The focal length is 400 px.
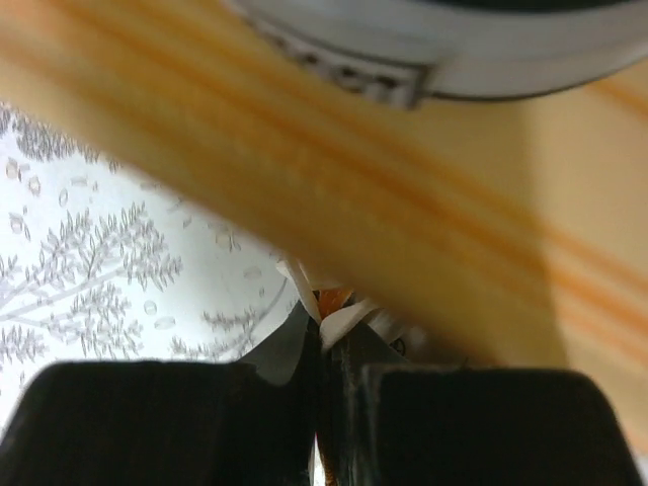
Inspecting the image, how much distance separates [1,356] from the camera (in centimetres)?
21.6

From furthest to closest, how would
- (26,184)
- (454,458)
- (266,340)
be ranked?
(26,184) > (266,340) > (454,458)

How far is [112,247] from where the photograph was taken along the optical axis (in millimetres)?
208

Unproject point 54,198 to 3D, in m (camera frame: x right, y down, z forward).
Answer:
(-0.143, -0.026, 0.205)

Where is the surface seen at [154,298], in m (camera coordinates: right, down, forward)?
(-0.092, 0.027, 0.210)

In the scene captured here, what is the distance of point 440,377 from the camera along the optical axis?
0.110ft

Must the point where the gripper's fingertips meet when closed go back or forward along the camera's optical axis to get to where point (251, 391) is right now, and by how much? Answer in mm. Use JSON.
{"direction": "back", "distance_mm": 115}

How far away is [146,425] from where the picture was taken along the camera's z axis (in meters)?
0.031

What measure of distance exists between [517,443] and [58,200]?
0.238 meters

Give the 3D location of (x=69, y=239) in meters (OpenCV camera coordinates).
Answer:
(-0.137, -0.004, 0.207)

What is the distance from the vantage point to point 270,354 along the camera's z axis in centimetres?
8.4

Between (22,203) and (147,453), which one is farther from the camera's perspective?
(22,203)

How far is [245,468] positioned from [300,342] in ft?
0.191

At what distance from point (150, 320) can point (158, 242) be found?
0.140 ft

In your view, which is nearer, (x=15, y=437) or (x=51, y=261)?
(x=15, y=437)

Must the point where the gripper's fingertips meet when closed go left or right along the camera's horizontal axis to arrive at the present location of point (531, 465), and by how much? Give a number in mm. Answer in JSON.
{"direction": "right", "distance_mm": 16}

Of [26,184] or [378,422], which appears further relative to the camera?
[26,184]

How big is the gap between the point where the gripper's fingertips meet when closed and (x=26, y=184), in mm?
174

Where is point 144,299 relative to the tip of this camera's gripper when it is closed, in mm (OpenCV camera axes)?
(-97, 9, 61)

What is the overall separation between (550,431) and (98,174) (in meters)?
0.226

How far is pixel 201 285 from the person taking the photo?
209mm

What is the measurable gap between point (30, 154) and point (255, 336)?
0.150 metres

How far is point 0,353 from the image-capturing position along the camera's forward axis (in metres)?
0.216

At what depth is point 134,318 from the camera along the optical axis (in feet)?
0.696

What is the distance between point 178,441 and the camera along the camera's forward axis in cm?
3.0

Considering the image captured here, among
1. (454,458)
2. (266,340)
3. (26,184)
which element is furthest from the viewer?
(26,184)

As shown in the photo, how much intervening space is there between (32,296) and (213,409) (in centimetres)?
23.5
